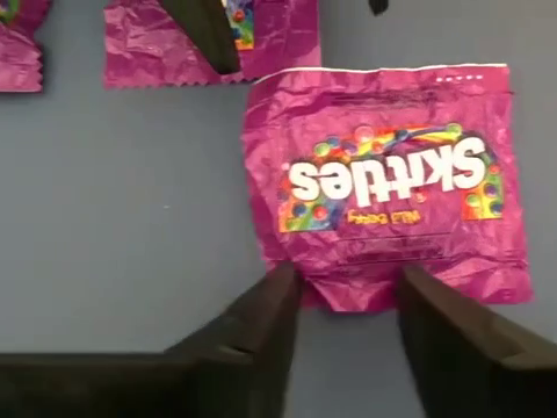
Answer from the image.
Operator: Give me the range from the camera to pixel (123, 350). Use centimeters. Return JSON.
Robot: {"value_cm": 10.8}
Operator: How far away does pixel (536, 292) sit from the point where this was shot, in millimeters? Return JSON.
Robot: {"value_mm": 98}
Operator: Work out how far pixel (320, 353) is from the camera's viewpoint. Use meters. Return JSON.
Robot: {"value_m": 0.102}
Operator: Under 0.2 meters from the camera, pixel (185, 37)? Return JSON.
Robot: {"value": true}
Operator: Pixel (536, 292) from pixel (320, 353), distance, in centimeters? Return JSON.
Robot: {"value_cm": 6.3}
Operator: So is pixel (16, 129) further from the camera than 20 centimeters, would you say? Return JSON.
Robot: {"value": false}
